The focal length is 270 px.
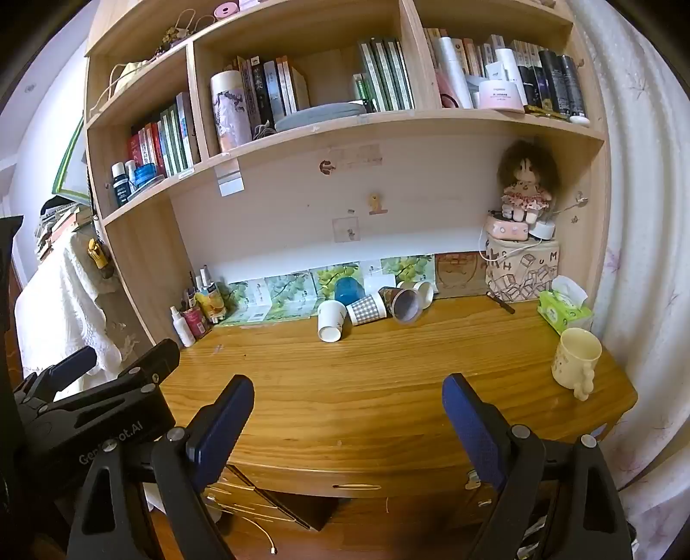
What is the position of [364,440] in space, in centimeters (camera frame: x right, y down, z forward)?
(2.2, 20.9, 37.2)

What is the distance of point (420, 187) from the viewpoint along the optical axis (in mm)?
623

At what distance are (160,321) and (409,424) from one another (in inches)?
27.37

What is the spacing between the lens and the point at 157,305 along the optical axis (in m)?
0.614

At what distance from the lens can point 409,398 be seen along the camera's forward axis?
42.9 centimetres

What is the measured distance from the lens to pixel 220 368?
1.928 ft

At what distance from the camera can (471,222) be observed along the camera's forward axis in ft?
2.138

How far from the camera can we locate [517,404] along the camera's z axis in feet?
1.173

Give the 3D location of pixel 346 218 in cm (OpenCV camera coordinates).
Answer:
(-0.8, -23.0, 68.3)

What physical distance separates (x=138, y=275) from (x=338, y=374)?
1.932 feet

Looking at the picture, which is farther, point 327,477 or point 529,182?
point 529,182

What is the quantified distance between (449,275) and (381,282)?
0.201m

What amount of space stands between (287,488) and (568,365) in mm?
563

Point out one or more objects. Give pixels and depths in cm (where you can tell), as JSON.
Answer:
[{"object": "printed bag", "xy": [522, 269], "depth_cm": 55.9}, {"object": "checked cup", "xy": [367, 309], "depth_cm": 62.4}, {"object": "blue cup", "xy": [349, 290], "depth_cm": 72.5}, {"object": "cream mug", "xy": [576, 364]}, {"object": "doll", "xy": [524, 185], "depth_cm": 50.5}, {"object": "green tissue pack", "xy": [563, 312], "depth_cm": 43.3}]

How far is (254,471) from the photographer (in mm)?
399

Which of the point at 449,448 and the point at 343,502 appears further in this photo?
the point at 343,502

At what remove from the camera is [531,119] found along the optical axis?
0.894 ft

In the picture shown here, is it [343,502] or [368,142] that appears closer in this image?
[368,142]
